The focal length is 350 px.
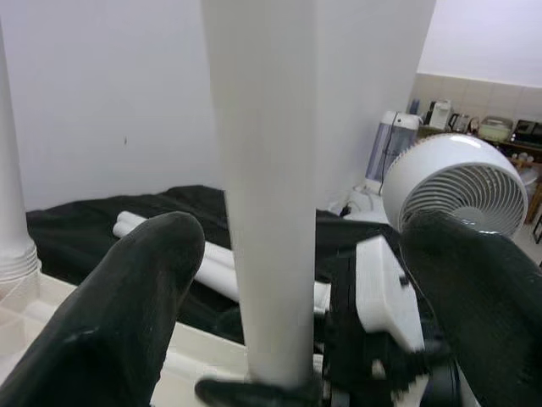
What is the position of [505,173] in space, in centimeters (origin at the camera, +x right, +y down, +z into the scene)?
(49.6, -6.2, 74.5)

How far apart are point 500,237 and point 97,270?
0.284 feet

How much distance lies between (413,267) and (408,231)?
0.038 ft

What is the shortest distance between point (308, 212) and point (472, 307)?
7.6cm

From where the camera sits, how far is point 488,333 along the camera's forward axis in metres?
0.073

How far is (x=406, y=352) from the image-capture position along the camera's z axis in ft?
0.497

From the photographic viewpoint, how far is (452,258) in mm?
79

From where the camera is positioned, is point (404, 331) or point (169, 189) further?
point (169, 189)

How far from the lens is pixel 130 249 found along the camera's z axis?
0.073 meters

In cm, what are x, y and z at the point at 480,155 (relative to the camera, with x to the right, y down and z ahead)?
(44.7, -10.1, 75.1)

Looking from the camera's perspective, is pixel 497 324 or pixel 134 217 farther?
pixel 134 217

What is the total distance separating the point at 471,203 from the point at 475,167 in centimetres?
8.6

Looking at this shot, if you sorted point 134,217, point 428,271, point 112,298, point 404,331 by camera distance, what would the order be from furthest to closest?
1. point 134,217
2. point 404,331
3. point 428,271
4. point 112,298

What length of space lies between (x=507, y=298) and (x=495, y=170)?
0.812 m

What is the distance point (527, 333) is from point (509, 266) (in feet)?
0.039

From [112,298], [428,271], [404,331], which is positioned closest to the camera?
[112,298]

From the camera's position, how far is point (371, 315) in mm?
150

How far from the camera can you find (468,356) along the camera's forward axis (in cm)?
7.8

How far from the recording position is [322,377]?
174 mm

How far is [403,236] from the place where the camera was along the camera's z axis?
0.359 feet

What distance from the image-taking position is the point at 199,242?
9.5cm

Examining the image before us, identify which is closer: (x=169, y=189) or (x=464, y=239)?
(x=464, y=239)

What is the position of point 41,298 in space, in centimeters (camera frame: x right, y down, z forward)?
(-26.3, 10.8, 38.7)
